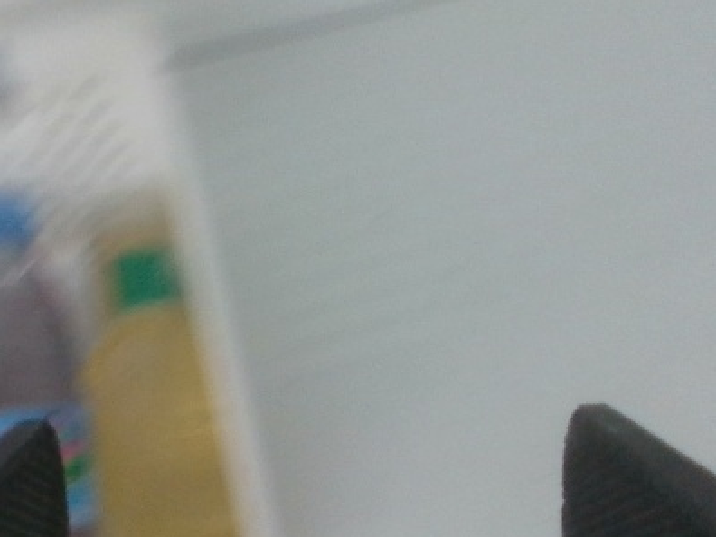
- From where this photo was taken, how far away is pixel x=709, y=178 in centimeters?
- approximately 44.8 cm
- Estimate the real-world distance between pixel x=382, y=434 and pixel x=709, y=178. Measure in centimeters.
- approximately 21.9 cm
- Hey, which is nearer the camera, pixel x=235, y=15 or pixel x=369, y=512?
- pixel x=369, y=512
